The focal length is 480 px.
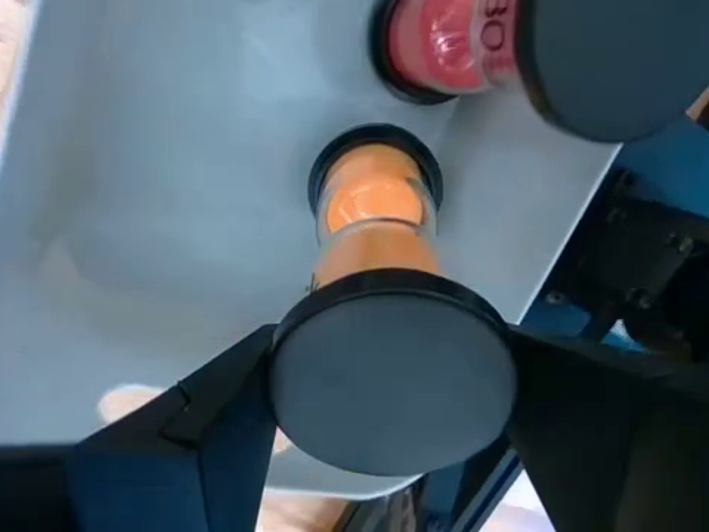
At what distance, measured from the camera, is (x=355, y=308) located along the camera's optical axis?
0.254 feet

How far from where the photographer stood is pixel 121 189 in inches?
6.63

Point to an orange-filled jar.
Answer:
(375, 207)

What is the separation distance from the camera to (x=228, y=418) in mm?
69

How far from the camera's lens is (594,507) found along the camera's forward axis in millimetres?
68

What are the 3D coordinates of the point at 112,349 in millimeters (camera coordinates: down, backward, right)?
(34, -191, -98)

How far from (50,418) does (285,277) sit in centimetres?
11.4

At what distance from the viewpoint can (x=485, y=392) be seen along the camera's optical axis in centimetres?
8.5

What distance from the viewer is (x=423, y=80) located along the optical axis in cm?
15.9

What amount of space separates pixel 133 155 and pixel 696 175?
0.229 meters

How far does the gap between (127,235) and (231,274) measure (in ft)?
0.134

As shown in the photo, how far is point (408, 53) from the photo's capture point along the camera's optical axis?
0.497 feet

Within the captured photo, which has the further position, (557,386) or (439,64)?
(439,64)

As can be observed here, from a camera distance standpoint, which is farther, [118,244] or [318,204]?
[118,244]

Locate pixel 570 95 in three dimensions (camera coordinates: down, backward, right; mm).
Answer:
(-32, -91, 41)

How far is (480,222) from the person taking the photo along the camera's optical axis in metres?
0.198

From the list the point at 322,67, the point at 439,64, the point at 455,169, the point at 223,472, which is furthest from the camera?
the point at 455,169

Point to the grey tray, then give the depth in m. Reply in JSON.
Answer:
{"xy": [67, 281], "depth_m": 0.176}

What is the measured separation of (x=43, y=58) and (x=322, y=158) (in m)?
0.093
